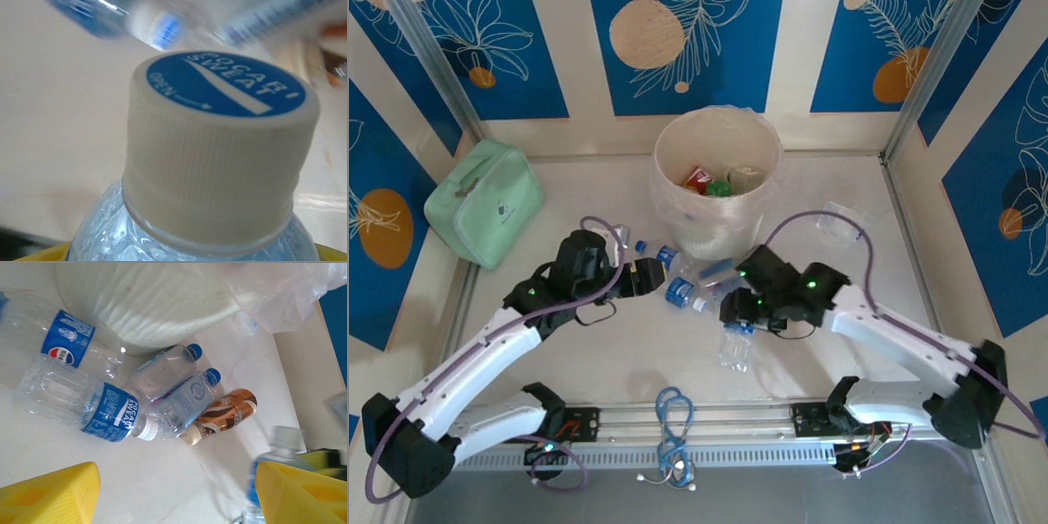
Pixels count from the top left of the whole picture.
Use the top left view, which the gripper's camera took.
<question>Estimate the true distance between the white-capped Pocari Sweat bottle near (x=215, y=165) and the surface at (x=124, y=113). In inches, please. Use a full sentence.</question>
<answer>distance from the white-capped Pocari Sweat bottle near (x=215, y=165) to the surface at (x=124, y=113) is roughly 8.9 in</answer>
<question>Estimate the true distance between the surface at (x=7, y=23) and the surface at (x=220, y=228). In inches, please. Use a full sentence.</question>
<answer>distance from the surface at (x=7, y=23) to the surface at (x=220, y=228) is roughly 13.3 in</answer>
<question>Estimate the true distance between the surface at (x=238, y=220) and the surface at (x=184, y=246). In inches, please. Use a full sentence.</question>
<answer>distance from the surface at (x=238, y=220) to the surface at (x=184, y=246) is roughly 0.5 in</answer>
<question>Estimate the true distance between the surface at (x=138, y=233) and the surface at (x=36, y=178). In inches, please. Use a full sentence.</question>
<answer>distance from the surface at (x=138, y=233) to the surface at (x=36, y=178) is roughly 12.4 in</answer>
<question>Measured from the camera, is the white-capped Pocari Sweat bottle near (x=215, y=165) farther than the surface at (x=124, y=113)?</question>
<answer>No.</answer>
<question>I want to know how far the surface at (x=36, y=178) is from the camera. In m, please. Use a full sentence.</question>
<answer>Along the camera's viewing axis, the surface at (x=36, y=178) is 0.351 m out.</answer>
